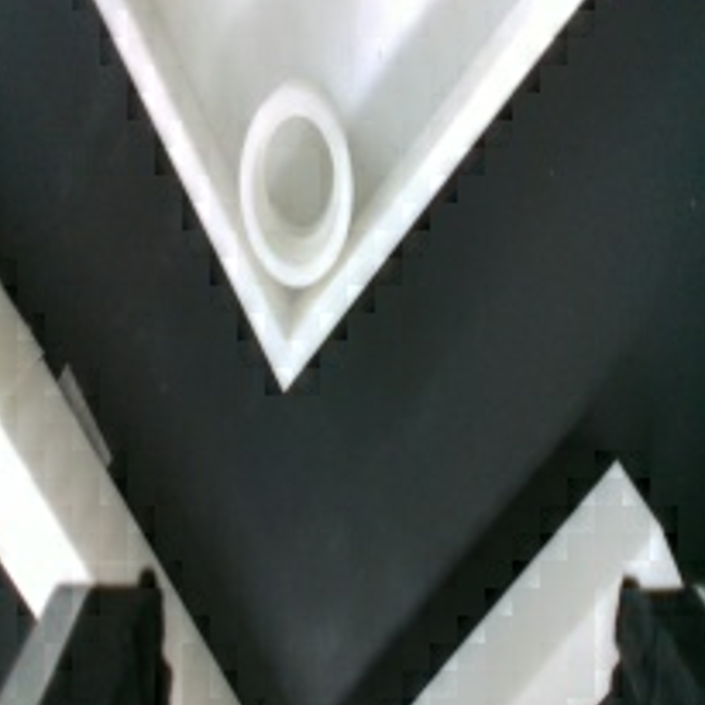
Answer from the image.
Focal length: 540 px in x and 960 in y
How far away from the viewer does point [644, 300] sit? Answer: 0.194 meters
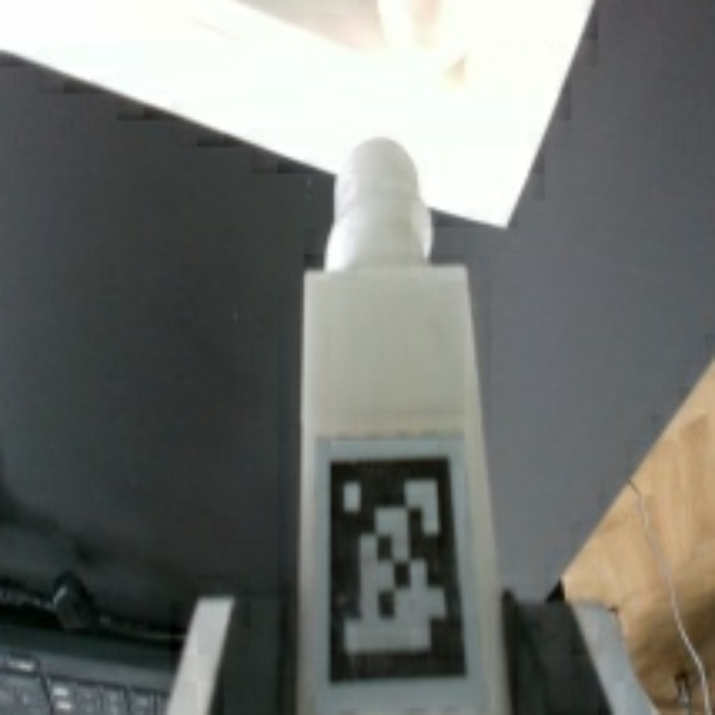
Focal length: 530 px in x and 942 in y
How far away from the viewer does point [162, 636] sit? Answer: 0.400 meters
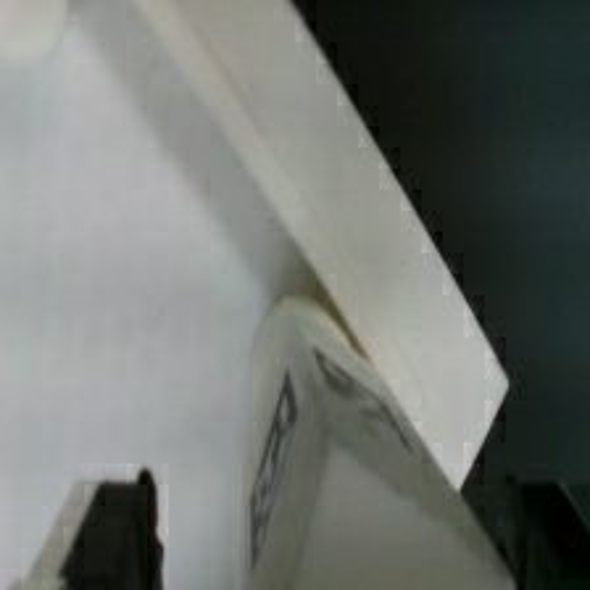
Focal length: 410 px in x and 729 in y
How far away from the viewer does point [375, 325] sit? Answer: 0.123 meters
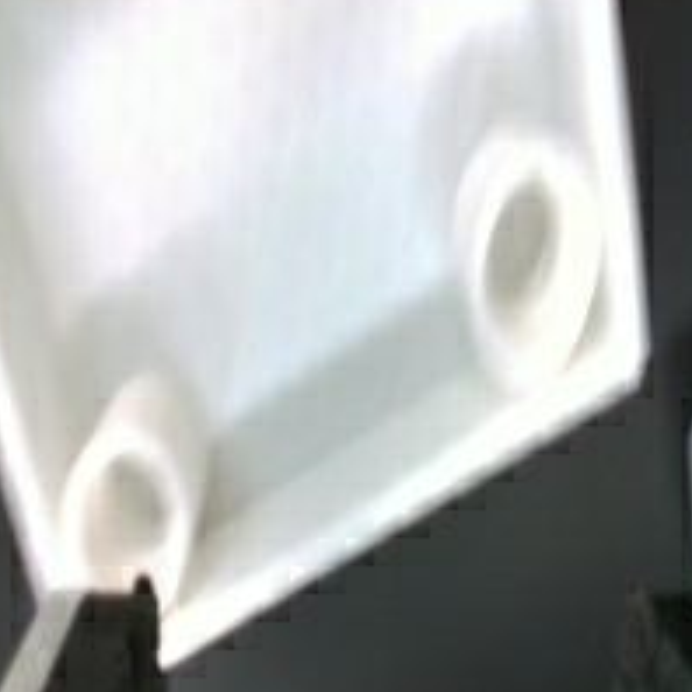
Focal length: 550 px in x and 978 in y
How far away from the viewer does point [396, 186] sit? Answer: 0.163 meters
